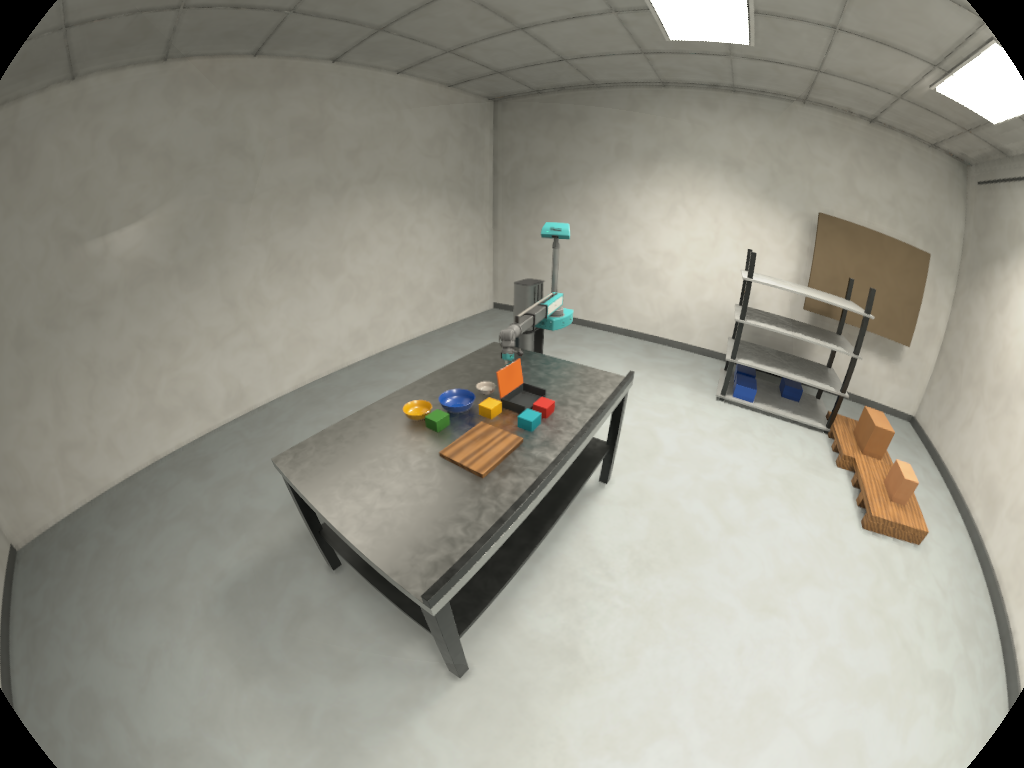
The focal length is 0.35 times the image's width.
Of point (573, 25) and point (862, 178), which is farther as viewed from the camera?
point (862, 178)

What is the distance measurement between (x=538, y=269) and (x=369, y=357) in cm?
312.9

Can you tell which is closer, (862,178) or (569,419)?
(569,419)

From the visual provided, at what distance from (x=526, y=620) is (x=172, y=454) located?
3.74 m

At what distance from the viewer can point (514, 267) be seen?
6120 mm

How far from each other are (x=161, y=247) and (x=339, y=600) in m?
3.38

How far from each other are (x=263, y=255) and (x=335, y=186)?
1.18 meters

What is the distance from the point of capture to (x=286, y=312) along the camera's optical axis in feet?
11.25

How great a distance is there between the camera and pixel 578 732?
1026mm

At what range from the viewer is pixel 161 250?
6.599 ft

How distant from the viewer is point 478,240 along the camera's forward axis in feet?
19.11

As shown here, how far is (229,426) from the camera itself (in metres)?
3.02

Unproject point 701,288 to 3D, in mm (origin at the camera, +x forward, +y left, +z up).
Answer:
(4480, -2685, 1353)

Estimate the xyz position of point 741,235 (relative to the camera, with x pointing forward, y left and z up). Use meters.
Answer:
(3.851, -3.082, 1.994)

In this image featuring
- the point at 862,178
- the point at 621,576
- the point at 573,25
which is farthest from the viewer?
the point at 862,178

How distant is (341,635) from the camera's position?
4.623 ft

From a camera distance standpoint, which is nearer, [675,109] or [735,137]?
[735,137]

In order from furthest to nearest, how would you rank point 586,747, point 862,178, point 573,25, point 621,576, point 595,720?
point 862,178 > point 573,25 > point 621,576 > point 595,720 > point 586,747

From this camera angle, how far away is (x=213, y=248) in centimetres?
248.2

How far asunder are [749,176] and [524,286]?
146.86 inches

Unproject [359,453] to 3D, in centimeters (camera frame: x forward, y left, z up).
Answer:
(150.1, 68.8, -31.4)

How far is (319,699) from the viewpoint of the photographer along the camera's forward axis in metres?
1.06

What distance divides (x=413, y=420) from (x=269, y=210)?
120.96 inches
